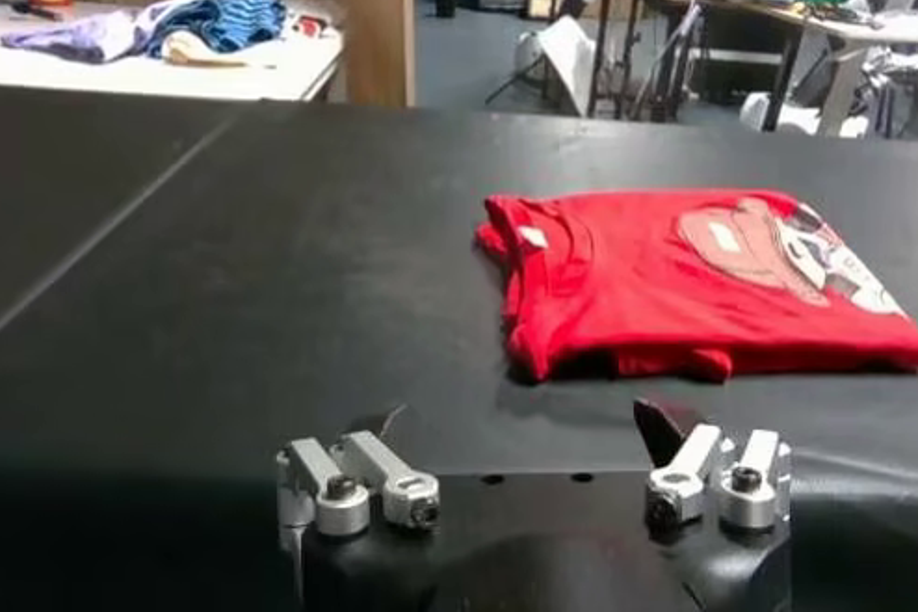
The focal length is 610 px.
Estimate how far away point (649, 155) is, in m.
0.69
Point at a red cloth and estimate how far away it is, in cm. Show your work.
Position in the image: (708, 285)
Endpoints: (507, 290), (877, 280)
Size in pixels = sqrt((877 - 507)^2 + (290 - 280)^2) = 370 px
True size: about 27.0 cm
Distance = focal length * true size / size in pixels = 610 * 27.0 / 370 = 44.5 cm
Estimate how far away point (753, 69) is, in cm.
382.4
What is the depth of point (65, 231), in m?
0.46
